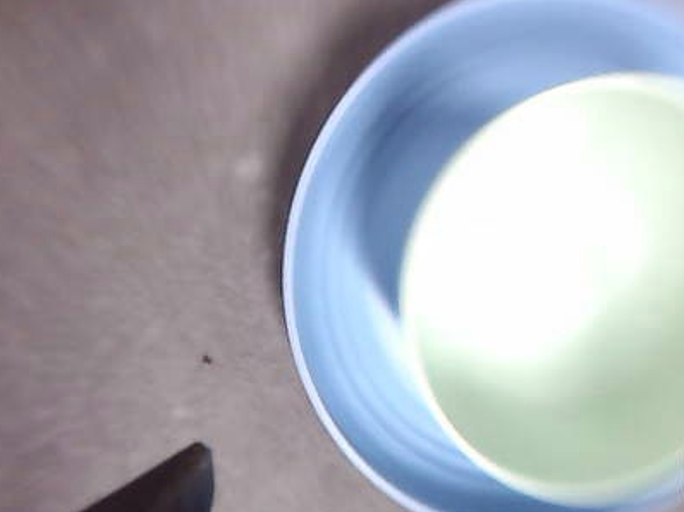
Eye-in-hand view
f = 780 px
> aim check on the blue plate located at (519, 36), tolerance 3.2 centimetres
No.
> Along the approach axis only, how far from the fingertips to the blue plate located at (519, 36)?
18.7 centimetres.
